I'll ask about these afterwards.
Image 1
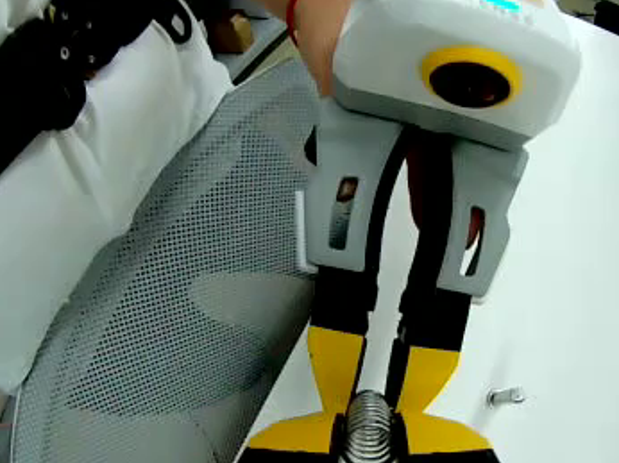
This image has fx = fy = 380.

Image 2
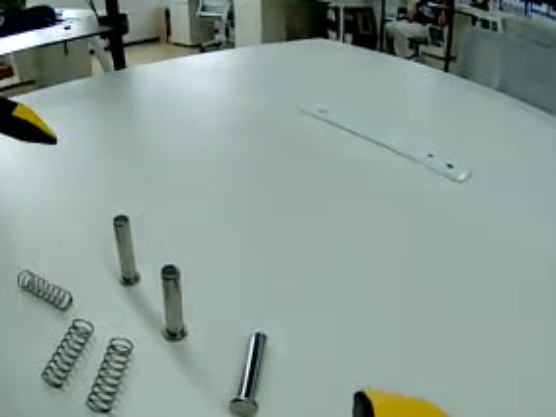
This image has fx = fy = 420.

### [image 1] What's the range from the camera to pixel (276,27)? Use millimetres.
1662

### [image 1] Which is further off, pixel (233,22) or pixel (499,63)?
pixel (233,22)

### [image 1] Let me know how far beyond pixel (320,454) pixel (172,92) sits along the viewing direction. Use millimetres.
131

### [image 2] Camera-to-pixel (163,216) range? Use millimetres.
388

